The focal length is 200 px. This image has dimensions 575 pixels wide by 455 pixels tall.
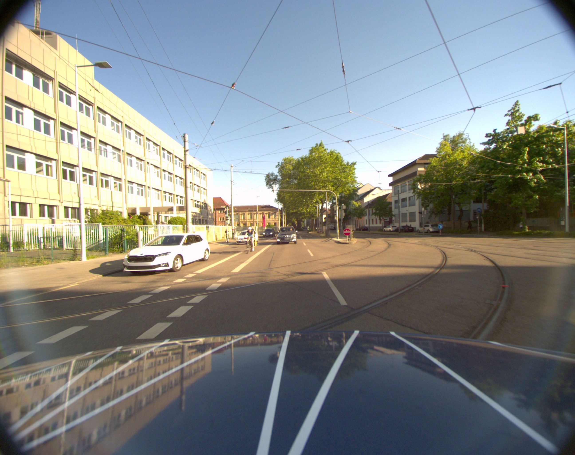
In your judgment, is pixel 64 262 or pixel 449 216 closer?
pixel 64 262

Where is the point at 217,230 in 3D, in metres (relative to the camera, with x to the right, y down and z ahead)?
(-9.30, 0.15, 26.43)

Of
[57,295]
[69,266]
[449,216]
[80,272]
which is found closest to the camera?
[57,295]

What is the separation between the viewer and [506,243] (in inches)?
608

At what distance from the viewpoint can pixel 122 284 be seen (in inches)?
254

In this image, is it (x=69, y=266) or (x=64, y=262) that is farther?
(x=64, y=262)

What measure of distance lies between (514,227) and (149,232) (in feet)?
135

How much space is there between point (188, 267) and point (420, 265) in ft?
32.6

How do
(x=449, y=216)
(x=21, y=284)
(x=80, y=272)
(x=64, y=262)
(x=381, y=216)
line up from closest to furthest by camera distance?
(x=21, y=284) → (x=80, y=272) → (x=64, y=262) → (x=449, y=216) → (x=381, y=216)

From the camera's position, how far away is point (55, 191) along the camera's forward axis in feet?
75.2

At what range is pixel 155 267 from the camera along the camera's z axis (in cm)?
676

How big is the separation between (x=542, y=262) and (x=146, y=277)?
15.5 metres

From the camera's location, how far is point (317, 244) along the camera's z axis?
19009 millimetres

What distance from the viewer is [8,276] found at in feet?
25.9

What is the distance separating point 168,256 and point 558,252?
740 inches

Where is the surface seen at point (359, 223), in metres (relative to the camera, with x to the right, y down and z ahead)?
(24.55, -2.16, 69.62)

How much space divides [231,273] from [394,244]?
1541 centimetres

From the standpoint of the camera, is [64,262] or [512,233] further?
[512,233]

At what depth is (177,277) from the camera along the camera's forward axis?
7102mm

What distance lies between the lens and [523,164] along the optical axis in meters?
19.5

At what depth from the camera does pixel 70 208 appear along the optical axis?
24.7 m

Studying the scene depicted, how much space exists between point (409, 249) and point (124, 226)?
2014 centimetres

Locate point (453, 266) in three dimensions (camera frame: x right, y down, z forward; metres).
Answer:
(6.44, 1.45, 7.90)
